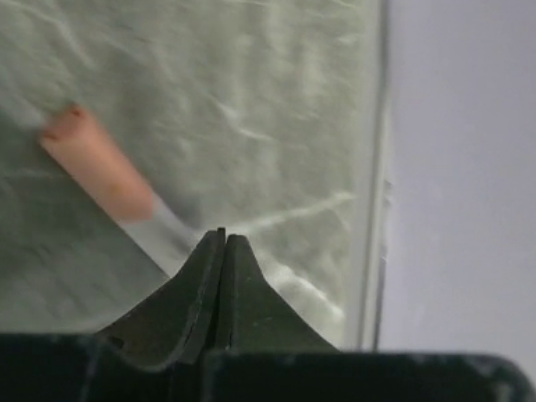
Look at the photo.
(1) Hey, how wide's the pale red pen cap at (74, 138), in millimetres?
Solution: It measures about 12 millimetres.
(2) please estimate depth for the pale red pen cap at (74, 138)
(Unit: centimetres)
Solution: Its depth is about 11.9 centimetres.
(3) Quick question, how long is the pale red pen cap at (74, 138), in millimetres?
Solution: It's about 34 millimetres long.
